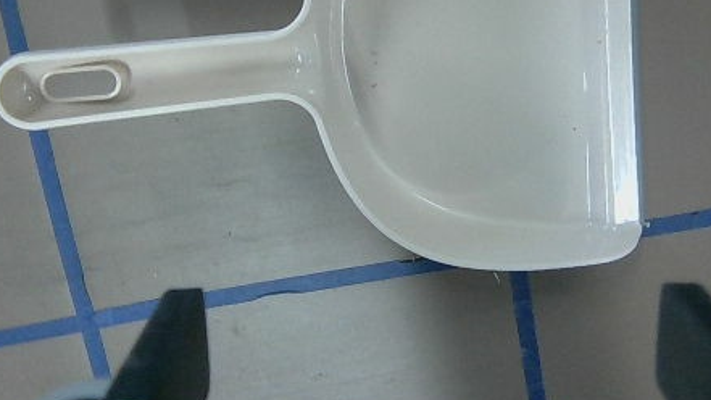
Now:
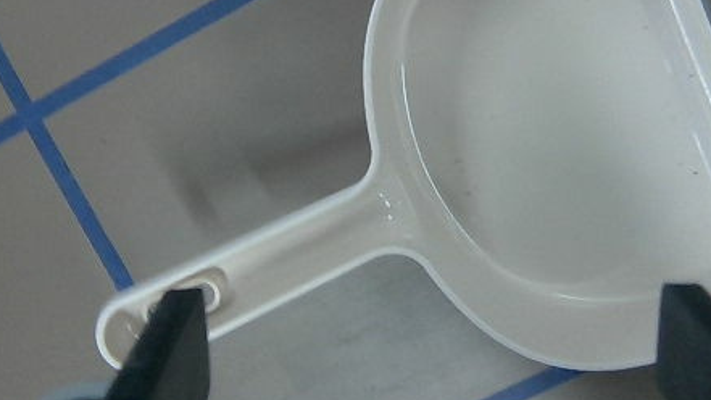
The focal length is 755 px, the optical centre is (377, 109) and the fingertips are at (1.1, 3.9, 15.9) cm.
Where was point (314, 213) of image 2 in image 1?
[230, 41]
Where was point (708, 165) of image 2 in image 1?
[587, 126]
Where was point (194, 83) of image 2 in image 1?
out of view
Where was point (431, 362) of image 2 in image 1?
[290, 225]
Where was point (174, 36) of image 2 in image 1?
out of view
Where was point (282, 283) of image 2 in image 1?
[182, 96]
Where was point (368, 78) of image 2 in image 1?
out of view
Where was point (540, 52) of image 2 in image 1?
out of view
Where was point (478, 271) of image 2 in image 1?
[359, 153]
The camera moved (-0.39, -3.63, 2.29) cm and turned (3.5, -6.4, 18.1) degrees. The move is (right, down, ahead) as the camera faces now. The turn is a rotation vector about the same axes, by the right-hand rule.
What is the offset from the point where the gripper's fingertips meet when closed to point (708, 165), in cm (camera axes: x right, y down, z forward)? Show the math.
Match in image 1: (587, 126)
Lens distortion: small
Without the rotation = (587, 126) rotated by (-3.5, 6.4, -18.1) degrees = (682, 91)
Disparity in y = 91 - 165 = -74 px
Pixels from centre = 91 - 109 = -18 px
Depth = (focal length × move down - pixels from centre × move ahead) / disparity = (755 × (-3.63) - (-18) × 2.29) / (-74) = (-2740.65 - (-41.22)) / (-74) = -2699.43 / (-74) = 36.5 cm
Right of the camera = (x - centre x) × depth / focal length = (708 - 377) × 36.5 / 755 = 16.0 cm
Down from the camera = (y - centre y) × depth / focal length = (165 - 109) × 36.5 / 755 = 2.7 cm
Offset = (right, down, depth) - fingertips = (16.0, 2.7, 36.5) - (1.1, 3.9, 15.9) = (14.9, -1.2, 20.6) cm
Between the fingers? no
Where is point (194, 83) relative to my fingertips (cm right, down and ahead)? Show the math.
Match in image 1: out of view, so can't triangulate
Depth ≈ 37.5 cm
Right of the camera = (x - centre x) × depth / focal length = (194 - 377) × 37.5 / 755 = -9.1 cm
Down from the camera = (y - centre y) × depth / focal length = (83 - 109) × 37.5 / 755 = -1.3 cm
Offset = (right, down, depth) - fingertips = (-9.1, -1.3, 37.5) - (1.1, 3.9, 15.9) = (-10.2, -5.2, 21.6) cm
Between the fingers? no
